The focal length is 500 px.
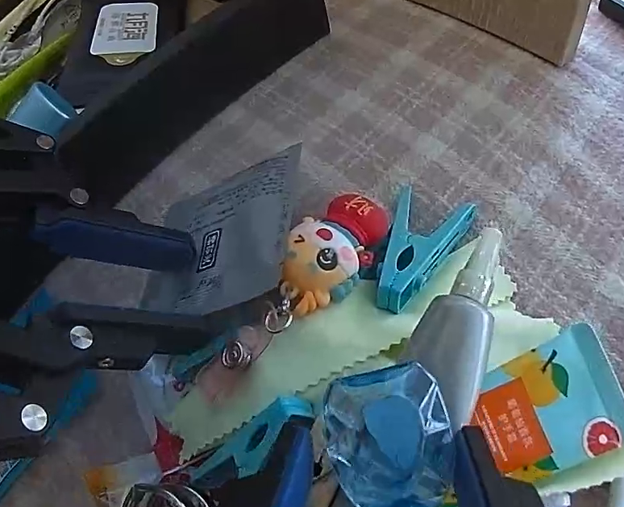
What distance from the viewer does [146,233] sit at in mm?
165

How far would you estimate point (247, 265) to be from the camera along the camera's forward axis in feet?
0.533

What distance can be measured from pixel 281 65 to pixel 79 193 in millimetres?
146

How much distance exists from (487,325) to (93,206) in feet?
0.431

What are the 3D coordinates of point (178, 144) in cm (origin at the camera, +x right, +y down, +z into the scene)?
(-6.9, -5.6, 24.6)

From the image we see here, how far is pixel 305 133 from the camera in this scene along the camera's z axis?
0.230m

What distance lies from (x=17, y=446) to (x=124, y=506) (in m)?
0.057

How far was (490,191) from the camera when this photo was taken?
0.629 feet

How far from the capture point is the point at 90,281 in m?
0.219

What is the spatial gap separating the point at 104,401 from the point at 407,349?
0.130 metres

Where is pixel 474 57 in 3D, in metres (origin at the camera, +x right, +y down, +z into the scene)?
(0.080, -0.104, 0.234)

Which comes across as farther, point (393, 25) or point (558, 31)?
point (393, 25)

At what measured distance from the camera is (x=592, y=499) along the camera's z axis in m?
0.124

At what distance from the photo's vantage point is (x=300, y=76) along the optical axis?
253 mm

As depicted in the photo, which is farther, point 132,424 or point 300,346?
point 132,424

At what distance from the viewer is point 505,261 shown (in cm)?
17.6

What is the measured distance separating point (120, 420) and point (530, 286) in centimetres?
16.7

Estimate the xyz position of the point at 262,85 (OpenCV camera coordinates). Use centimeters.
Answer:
(-2.8, -9.0, 25.6)

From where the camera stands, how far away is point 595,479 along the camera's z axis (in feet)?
0.353

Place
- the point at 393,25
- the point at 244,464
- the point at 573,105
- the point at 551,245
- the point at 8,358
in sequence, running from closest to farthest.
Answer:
the point at 8,358, the point at 244,464, the point at 551,245, the point at 573,105, the point at 393,25

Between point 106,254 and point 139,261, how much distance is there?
0.013 m

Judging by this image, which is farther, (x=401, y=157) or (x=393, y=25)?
(x=393, y=25)

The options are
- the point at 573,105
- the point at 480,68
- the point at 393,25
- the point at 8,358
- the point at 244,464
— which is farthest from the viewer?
the point at 393,25
